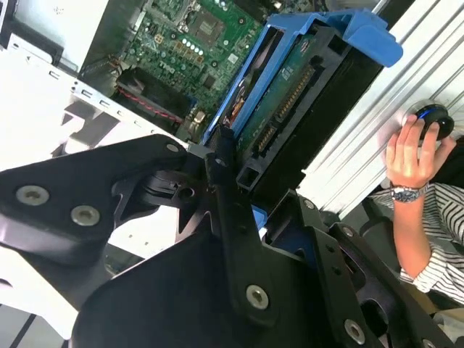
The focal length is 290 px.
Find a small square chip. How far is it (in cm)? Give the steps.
Location: (206, 28)
Opposite edges: (195, 19), (218, 36)
Apparent size = √((218 − 195)² + (36 − 19)²) = 29 px
True size ≈ 4.2 cm
Depth = focal length × true size / apparent size = 290 × 4.2 / 29 = 42.0 cm
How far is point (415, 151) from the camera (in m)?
0.489
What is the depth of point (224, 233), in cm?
7.7
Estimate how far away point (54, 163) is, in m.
0.076
